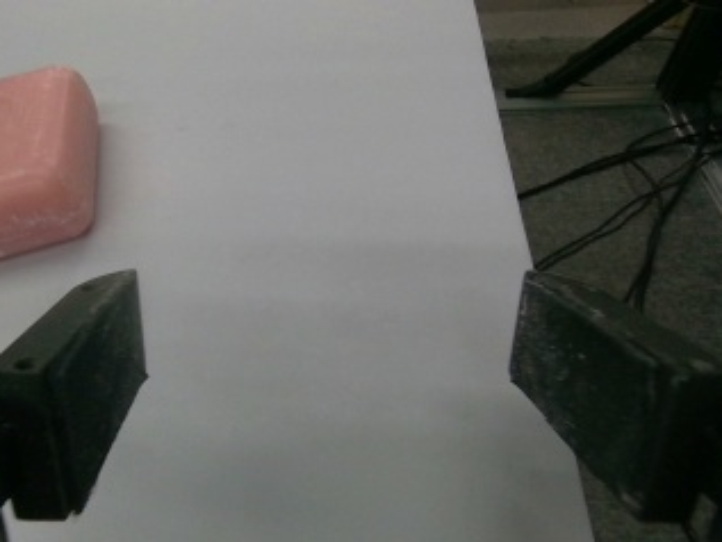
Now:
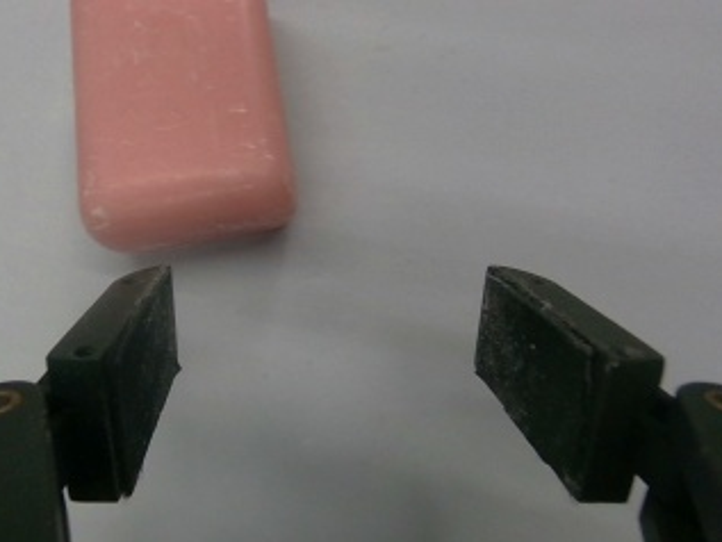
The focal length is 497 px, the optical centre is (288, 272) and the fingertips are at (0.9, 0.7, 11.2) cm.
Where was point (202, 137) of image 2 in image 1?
[3, 155]
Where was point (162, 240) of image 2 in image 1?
out of view
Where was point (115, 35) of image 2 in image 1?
out of view
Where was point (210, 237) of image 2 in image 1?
[14, 236]
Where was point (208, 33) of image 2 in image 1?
[26, 104]
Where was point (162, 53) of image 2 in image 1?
out of view
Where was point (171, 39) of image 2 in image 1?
[2, 110]
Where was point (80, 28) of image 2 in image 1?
out of view
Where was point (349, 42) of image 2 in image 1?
[158, 127]
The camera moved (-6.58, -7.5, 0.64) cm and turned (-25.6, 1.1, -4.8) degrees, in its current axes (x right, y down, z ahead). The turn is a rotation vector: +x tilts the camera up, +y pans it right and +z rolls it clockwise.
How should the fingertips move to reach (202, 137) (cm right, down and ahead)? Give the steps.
In image 1: (3, 155)
Lens distortion: small
Corrected for the turn = (3, 155) rotated by (25.6, -1.1, 4.8) degrees = (-64, -167)
Parallax in y = -167 - 137 = -304 px
Pixels from centre = -167 - 272 = -439 px
Depth = (focal length * move down - pixels from centre * move ahead) / parallax = (497 * (-7.5) - (-439) * 0.64) / (-304) = (-3727.5 - (-280.96)) / (-304) = -3446.54 / (-304) = 11.3 cm
Right of the camera = (x - centre x) * depth / focal length = (202 - 288) * 11.3 / 497 = -2.0 cm
Down from the camera = (y - centre y) * depth / focal length = (137 - 272) * 11.3 / 497 = -3.1 cm
From the fingertips = (right, down, depth) - fingertips = (-2.0, -3.1, 11.3) - (0.9, 0.7, 11.2) = (-2.9, -3.8, 0.1) cm
Between the fingers? no
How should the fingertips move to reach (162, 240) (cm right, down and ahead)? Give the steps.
In image 1: out of view, so can't triangulate
Estimated depth ≈ 12.1 cm
Right of the camera = (x - centre x) * depth / focal length = (162 - 288) * 12.1 / 497 = -3.1 cm
Down from the camera = (y - centre y) * depth / focal length = (240 - 272) * 12.1 / 497 = -0.8 cm
From the fingertips = (right, down, depth) - fingertips = (-3.1, -0.8, 12.1) - (0.9, 0.7, 11.2) = (-4.0, -1.5, 0.9) cm
Between the fingers? maybe
